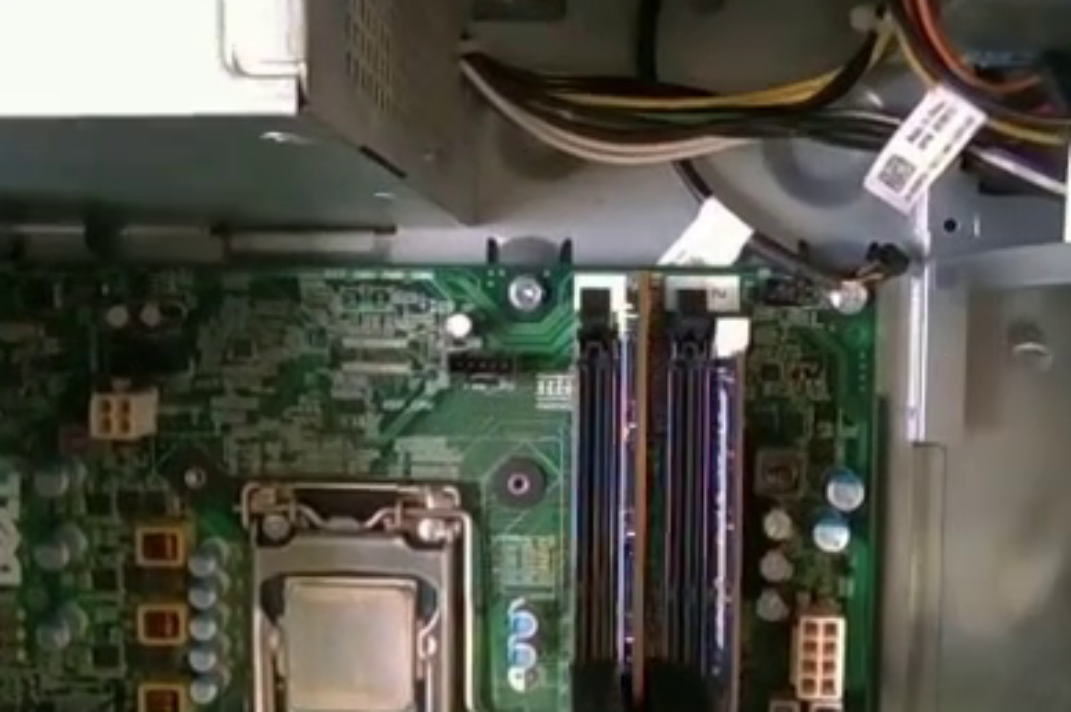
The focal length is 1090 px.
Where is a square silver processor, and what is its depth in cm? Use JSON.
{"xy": [346, 652], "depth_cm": 24.9}
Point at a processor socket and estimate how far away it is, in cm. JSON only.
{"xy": [360, 564], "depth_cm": 24.8}
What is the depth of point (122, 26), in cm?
10.5
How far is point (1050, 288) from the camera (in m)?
0.259
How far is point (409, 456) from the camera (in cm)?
25.0
